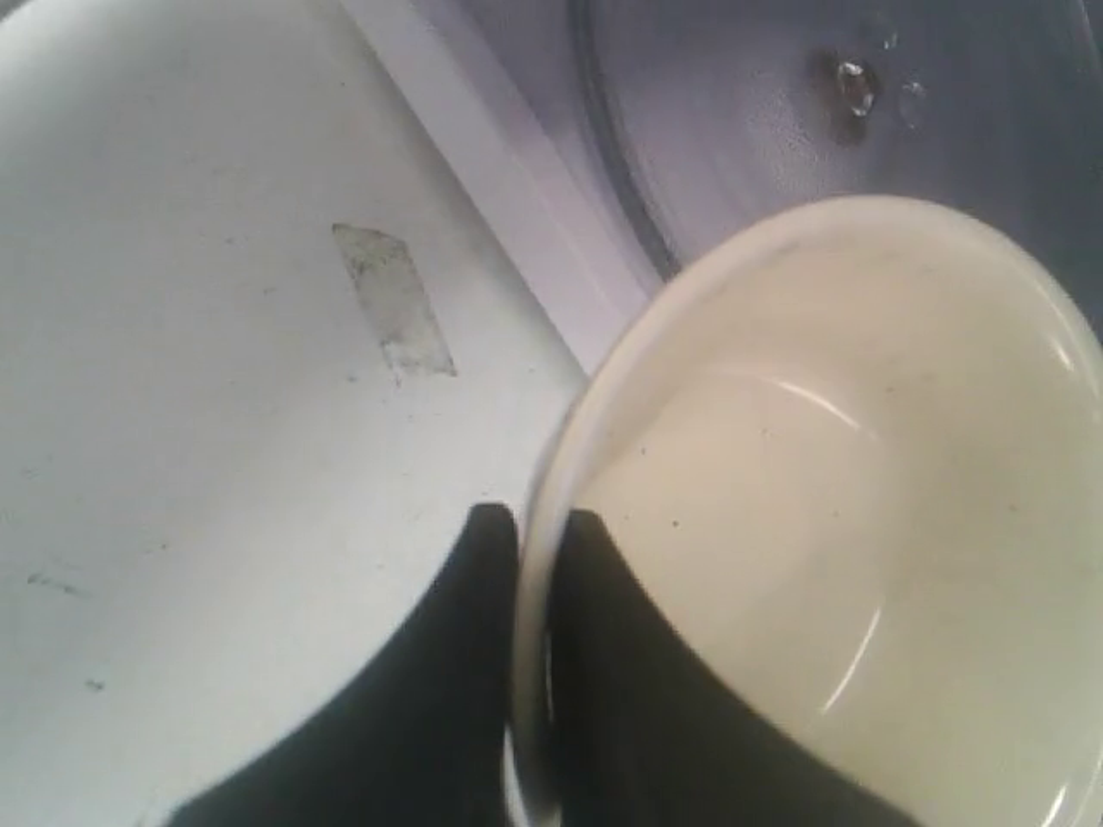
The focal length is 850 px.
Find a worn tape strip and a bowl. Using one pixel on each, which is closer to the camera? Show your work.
Worn tape strip: pixel (398, 302), depth ≈ 25.9 cm
Bowl: pixel (862, 519), depth ≈ 17.2 cm
Depths: 17.2 < 25.9
Closer to the camera: bowl
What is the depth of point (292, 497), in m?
0.232
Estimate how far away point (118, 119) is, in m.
0.233
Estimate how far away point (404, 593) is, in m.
0.239
